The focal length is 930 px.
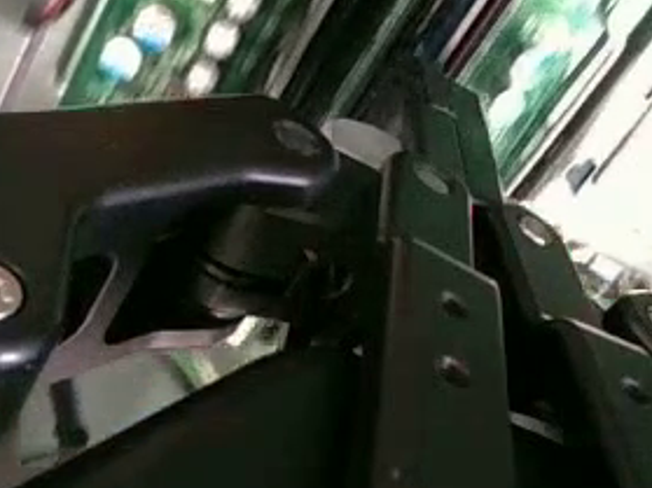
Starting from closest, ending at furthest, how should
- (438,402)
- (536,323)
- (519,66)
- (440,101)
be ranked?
(438,402)
(536,323)
(440,101)
(519,66)

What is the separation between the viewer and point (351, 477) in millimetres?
73

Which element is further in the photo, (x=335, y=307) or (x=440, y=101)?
(x=440, y=101)

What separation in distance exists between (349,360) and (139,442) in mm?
25

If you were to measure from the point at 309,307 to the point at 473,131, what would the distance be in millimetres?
51

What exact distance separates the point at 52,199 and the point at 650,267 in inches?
5.92

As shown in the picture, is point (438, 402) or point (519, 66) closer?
point (438, 402)

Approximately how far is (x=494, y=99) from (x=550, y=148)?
16 mm

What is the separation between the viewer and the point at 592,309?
4.67 inches

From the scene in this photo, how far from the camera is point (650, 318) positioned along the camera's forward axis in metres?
0.124

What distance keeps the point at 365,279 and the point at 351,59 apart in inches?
3.51

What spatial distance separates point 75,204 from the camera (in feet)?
0.293

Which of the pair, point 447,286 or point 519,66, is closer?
point 447,286

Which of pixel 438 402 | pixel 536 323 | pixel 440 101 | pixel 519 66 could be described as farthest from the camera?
pixel 519 66

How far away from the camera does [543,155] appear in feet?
0.629

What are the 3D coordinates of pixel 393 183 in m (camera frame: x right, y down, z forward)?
(0.009, -0.008, 0.121)

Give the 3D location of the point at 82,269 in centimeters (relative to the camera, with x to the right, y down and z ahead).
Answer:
(-2.6, 0.3, 9.9)

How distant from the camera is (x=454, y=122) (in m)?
0.150

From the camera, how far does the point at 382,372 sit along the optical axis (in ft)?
0.267

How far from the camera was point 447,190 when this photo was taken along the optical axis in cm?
12.8

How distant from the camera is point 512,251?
12.4 centimetres

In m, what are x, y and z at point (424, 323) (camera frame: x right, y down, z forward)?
(0.010, 0.008, 0.090)

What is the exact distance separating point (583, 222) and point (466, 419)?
12.6 cm
